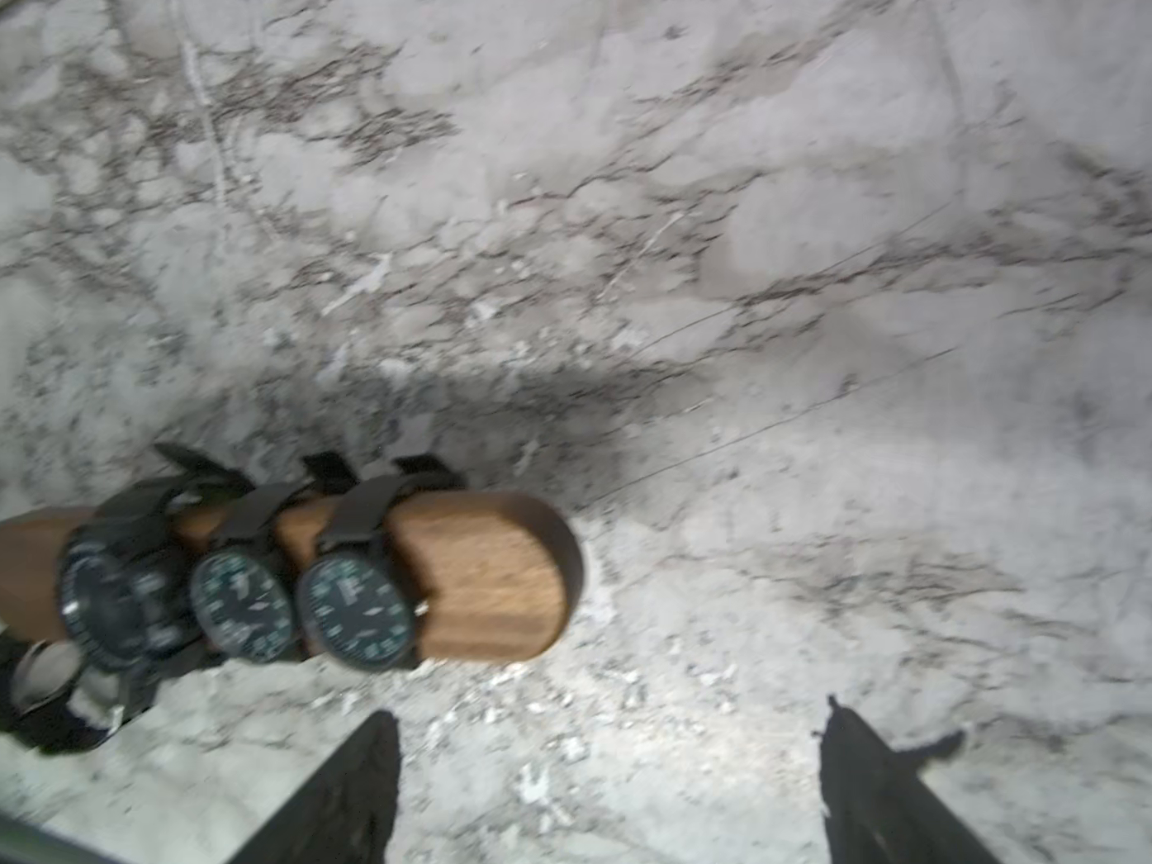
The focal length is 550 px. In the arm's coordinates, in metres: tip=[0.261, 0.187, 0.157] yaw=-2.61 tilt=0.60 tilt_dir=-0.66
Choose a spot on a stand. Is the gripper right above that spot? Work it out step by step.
Stand: at (491, 586)
Going straight down, the gripper lands at: (701, 592)
Error right in the image ≈ -0.055 m
Error up in the image ≈ 0.013 m
Image right, in the arm's axes = (cos(yaw), sin(yaw)) = (cos(-2.61), sin(-2.61)) = (-0.862, -0.507)
Image up, in the arm's axes = (-sin(yaw), cos(yaw)) = (0.507, -0.862)
Move = error right · image right + error up · image up = -0.055 · (-0.862, -0.507) + 0.013 · (0.507, -0.862) = (0.054, 0.017) m
Target = tip + move = (0.261, 0.187) + (0.054, 0.017) = (0.315, 0.204) m
Length of the move = √(0.054² + 0.017²) = 0.057 m
Lined up (within 0.02 m)? 0.057 ≥ 0.02, so no
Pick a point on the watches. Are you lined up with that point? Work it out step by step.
Watches: at (240, 606)
Going straight down, the gripper lands at: (701, 592)
Error right in the image ≈ -0.145 m
Error up in the image ≈ 0.003 m
Image right, in the arm's axes = (cos(yaw), sin(yaw)) = (cos(-2.61), sin(-2.61)) = (-0.862, -0.507)
Image up, in the arm's axes = (-sin(yaw), cos(yaw)) = (0.507, -0.862)
Move = error right · image right + error up · image up = -0.145 · (-0.862, -0.507) + 0.003 · (0.507, -0.862) = (0.127, 0.071) m
Target = tip + move = (0.261, 0.187) + (0.127, 0.071) = (0.388, 0.258) m
Length of the move = √(0.127² + 0.071²) = 0.145 m
Lined up (within 0.02 m)? 0.145 ≥ 0.02, so no
